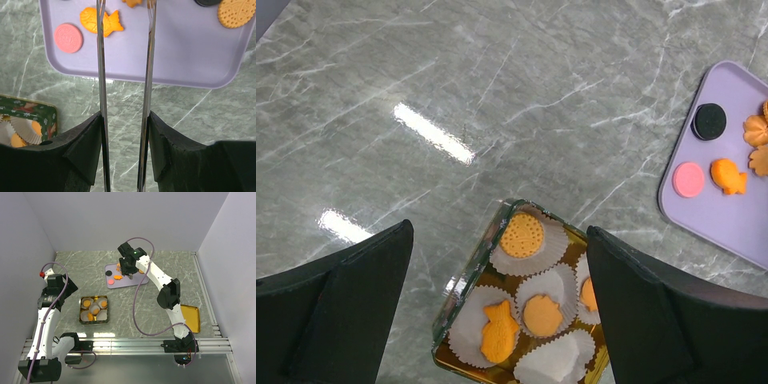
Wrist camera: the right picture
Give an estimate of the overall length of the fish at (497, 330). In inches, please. Approx. 2.4 in
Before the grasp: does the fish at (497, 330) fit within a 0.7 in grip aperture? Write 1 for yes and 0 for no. 0
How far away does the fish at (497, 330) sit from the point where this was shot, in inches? Approx. 12.5 in
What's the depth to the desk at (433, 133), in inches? Approx. 12.6 in
